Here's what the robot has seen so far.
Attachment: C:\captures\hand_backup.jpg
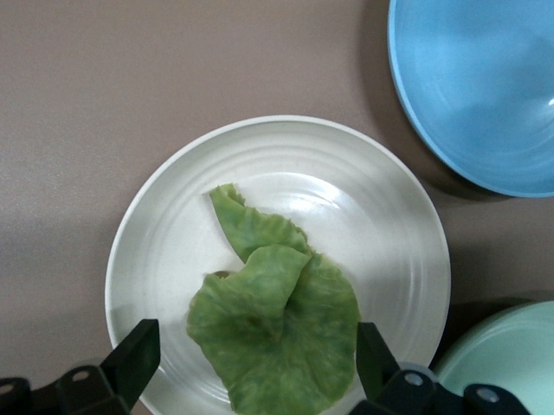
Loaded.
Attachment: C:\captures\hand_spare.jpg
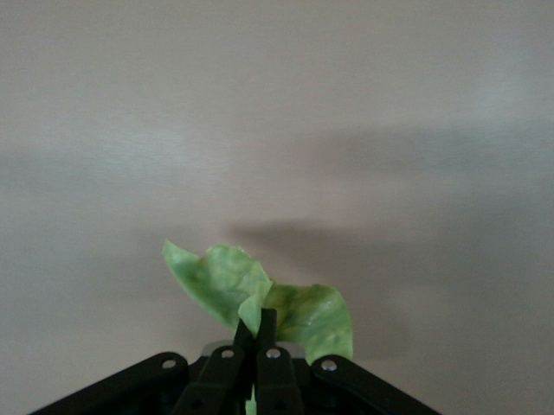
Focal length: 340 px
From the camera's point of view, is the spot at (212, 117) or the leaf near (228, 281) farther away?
The spot at (212, 117), it's more distant.
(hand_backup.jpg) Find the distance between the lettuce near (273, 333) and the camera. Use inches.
Roughly 7.7in from the viewpoint.
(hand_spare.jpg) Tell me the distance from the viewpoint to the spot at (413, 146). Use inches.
The depth is 9.5in.
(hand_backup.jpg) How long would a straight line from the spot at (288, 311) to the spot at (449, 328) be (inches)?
Around 4.7in, point to point.
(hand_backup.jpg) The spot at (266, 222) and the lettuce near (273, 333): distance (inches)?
roughly 2.6in
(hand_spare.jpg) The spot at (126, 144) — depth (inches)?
Its depth is about 9.8in.
